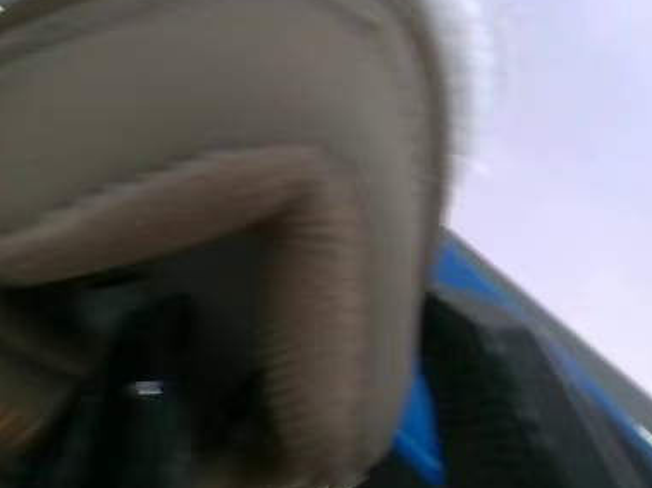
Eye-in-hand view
1. I want to know how far the spot at [258, 36] is from the camera. I need it in millimeters. Just the number.
76
2. What's the distance from my viewpoint to the spot at [195, 347]? I need it in millimeters. Just the number.
80
3. How far is the spot at [195, 347] from the spot at [126, 57]? I need it in millimeters. Just the number.
35
4. What's the depth of the spot at [126, 57] in this frame? I need it in millimeters. Just the number.
76
